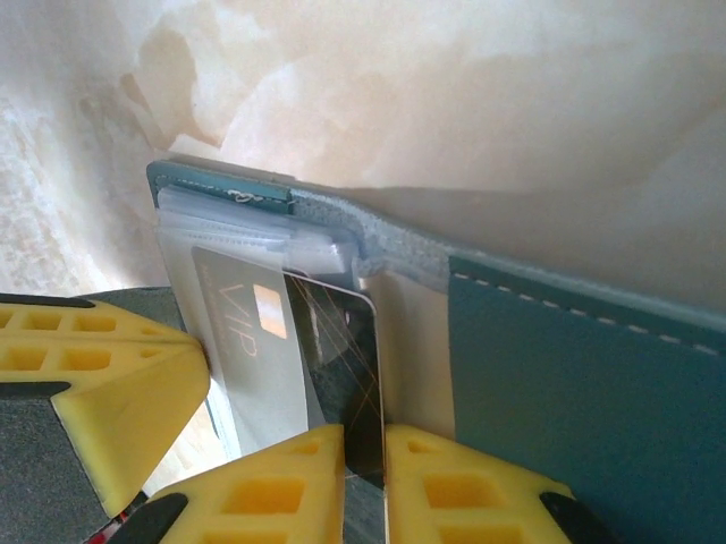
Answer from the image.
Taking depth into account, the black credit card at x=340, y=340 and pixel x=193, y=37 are seven centimetres apart.
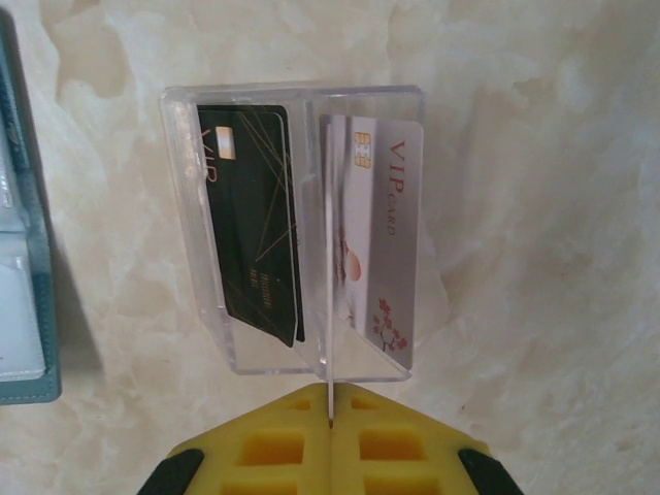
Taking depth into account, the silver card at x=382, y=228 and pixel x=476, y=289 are eleven centimetres apart.
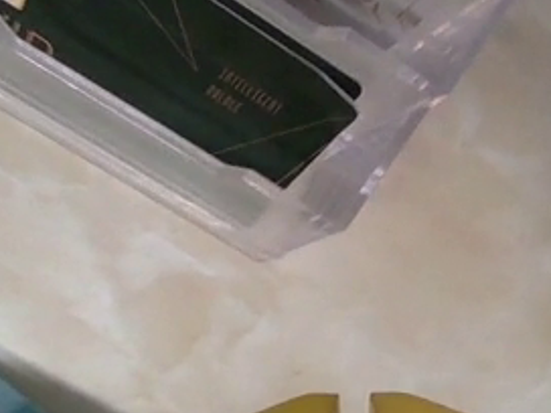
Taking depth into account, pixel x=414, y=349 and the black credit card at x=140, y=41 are eleven centimetres apart.
